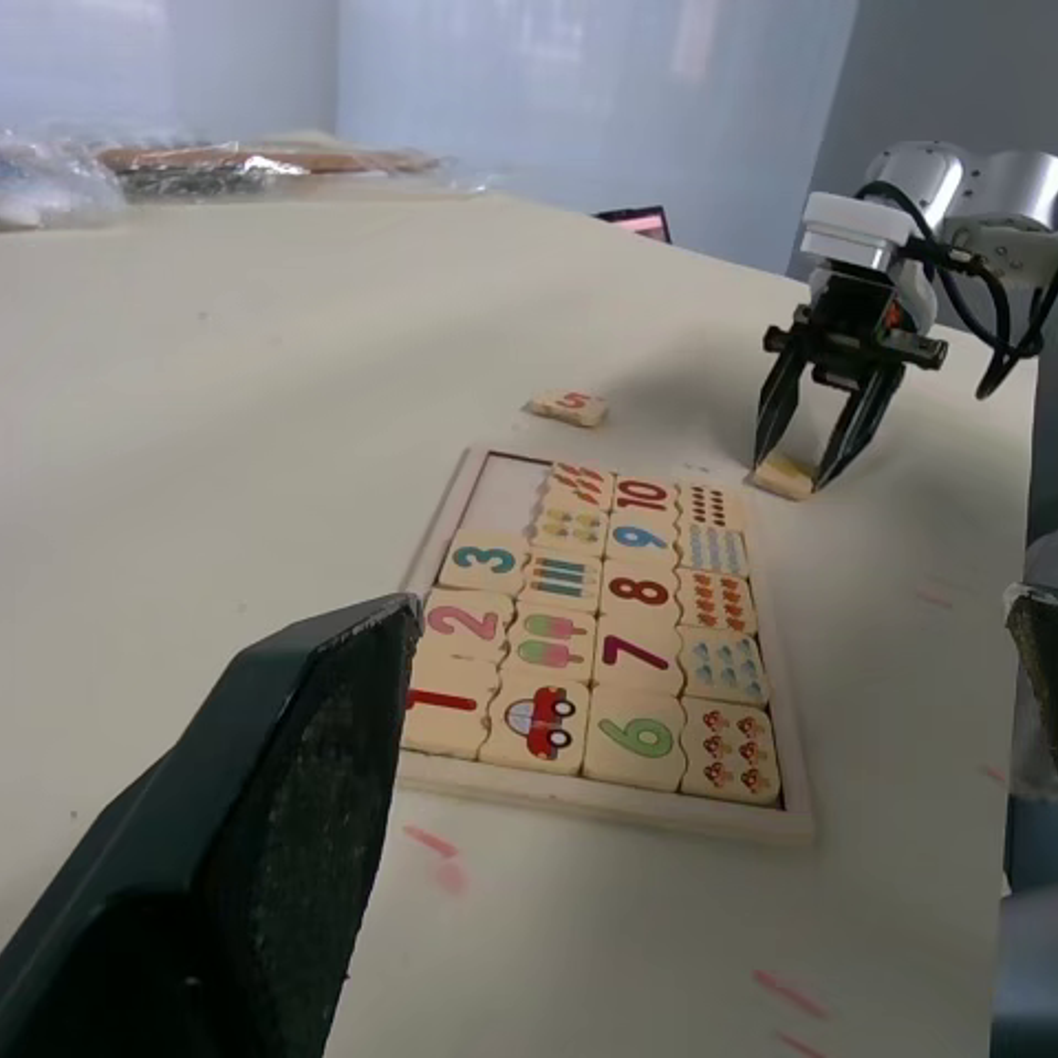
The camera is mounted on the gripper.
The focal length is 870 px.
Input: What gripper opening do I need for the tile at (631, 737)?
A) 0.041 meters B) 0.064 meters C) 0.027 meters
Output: C)
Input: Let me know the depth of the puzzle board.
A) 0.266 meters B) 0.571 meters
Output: A)
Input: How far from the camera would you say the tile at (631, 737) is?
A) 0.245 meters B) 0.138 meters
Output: A)
